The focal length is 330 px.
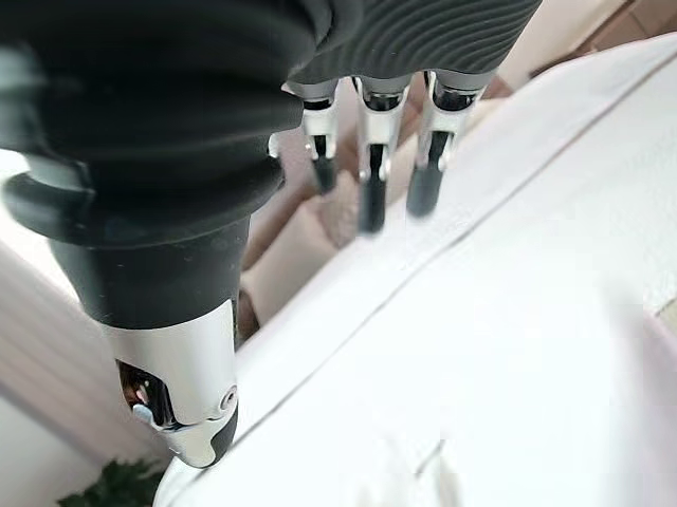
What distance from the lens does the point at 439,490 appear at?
1.133ft

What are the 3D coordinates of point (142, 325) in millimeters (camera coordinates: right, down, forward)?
(-37, 11, 68)

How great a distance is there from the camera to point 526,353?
38.4 cm

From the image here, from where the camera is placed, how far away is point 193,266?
6.5 cm

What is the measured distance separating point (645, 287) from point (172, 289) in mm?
454

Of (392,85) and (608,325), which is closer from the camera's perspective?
(392,85)

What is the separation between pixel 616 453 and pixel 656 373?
81 mm

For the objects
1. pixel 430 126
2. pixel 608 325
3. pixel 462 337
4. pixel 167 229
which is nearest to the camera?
pixel 167 229

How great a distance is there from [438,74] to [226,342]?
8.9 cm

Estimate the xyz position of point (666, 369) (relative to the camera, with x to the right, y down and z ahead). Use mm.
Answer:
(293, 85, 280)

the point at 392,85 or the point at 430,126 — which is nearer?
the point at 392,85

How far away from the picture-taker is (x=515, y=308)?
1.447 feet

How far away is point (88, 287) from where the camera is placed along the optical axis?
63 millimetres

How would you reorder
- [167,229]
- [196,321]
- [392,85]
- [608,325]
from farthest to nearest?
[608,325] > [392,85] > [196,321] > [167,229]

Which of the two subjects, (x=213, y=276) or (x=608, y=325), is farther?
(x=608, y=325)

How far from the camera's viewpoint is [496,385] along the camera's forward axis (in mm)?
383

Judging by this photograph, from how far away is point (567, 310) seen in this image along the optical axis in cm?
38.7

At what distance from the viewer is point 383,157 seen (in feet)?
0.513

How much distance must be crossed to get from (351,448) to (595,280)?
1.240 feet

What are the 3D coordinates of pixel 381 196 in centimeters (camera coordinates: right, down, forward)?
(3.2, -4.0, 18.4)

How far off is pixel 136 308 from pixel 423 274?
25.32 inches

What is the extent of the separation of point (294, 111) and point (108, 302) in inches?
2.01

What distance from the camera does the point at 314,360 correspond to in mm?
756
